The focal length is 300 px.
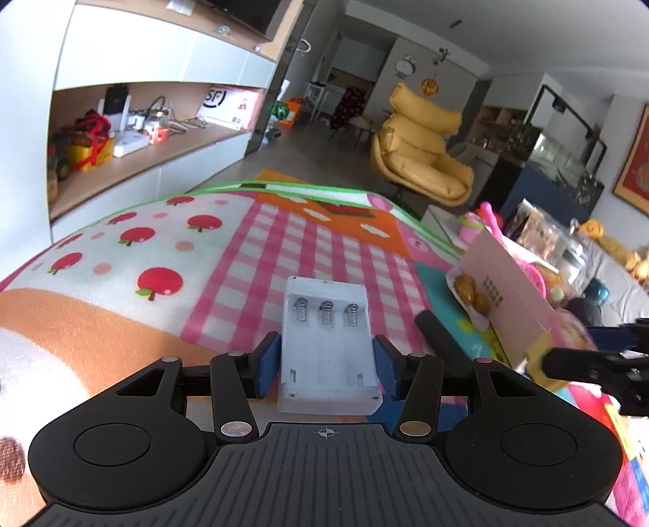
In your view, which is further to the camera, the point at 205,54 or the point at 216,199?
the point at 205,54

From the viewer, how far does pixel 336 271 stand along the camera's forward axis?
269 millimetres

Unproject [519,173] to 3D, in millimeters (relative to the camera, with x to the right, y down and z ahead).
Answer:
(1510, -728, 1942)

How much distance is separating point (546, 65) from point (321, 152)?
10.950ft

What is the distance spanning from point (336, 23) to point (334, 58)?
877 millimetres

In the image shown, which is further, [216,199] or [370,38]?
[370,38]

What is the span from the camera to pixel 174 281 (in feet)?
0.594

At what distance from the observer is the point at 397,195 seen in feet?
7.484

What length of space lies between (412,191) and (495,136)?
2.857 m

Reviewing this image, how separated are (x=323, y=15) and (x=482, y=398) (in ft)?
15.623

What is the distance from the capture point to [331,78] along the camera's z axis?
5147 millimetres

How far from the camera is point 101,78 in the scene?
0.489 meters

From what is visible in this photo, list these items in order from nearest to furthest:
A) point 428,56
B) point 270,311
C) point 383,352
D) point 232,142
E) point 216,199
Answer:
point 383,352 → point 270,311 → point 216,199 → point 232,142 → point 428,56

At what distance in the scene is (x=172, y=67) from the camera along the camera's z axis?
76.7 centimetres

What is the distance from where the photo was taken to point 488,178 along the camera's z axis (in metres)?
2.391

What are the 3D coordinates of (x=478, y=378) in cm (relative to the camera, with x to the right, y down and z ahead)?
(4.6, 3.4, 8.0)

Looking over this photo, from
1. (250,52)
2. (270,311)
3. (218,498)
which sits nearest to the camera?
(218,498)

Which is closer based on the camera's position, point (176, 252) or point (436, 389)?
point (436, 389)

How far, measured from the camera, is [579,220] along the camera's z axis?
2008 millimetres

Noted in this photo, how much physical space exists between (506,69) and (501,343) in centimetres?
535.6

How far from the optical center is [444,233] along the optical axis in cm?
102.0

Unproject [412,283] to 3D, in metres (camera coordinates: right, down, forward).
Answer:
(0.090, 0.018, 0.309)

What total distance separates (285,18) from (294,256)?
84.25 inches
